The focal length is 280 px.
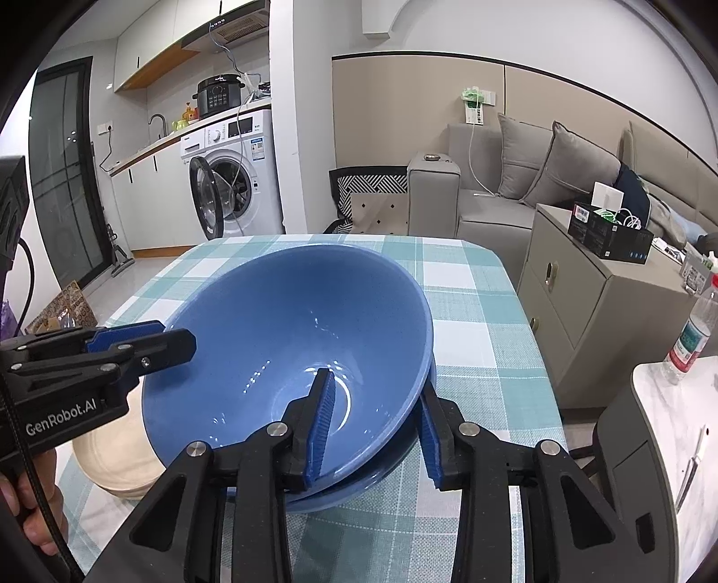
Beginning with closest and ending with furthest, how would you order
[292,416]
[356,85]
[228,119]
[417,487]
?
[292,416], [417,487], [228,119], [356,85]

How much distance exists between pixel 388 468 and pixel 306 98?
1.494 metres

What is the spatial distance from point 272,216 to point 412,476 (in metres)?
1.376

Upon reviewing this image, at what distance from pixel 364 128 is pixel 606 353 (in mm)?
1665

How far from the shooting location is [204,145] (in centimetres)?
105.6

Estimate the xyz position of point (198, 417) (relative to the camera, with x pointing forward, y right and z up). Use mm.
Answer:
(137, -108, -67)

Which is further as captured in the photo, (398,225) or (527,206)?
(398,225)

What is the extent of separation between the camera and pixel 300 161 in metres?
1.148

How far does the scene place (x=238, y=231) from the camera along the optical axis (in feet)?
4.446

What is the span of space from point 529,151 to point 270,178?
1.296 meters

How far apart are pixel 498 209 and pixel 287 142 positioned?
1.001m

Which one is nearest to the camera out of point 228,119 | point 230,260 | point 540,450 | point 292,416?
point 540,450

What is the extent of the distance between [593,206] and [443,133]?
1245 millimetres

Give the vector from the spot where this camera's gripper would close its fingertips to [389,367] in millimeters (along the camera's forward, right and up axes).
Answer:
(23, 9, 4)

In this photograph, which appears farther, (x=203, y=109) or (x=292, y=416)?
(x=203, y=109)

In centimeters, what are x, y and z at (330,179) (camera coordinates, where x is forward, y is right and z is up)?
(154.2, -25.9, 80.2)

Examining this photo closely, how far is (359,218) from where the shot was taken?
1.782 metres

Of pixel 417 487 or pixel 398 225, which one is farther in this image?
pixel 398 225

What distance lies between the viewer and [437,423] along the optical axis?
8.1 centimetres

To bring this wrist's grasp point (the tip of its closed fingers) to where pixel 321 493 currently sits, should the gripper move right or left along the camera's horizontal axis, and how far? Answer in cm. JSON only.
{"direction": "left", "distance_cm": 1.9}

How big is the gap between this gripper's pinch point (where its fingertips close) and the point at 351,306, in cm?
6.4

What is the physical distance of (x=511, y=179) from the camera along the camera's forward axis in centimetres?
115.9

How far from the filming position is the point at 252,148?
41.88 inches

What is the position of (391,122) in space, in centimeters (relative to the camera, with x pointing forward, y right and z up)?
(137.1, 11.3, 113.0)

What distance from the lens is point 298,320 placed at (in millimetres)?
194

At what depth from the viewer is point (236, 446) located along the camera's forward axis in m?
0.072

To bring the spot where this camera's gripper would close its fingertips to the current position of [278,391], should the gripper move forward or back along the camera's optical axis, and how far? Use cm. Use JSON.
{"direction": "forward", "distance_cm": 5.5}
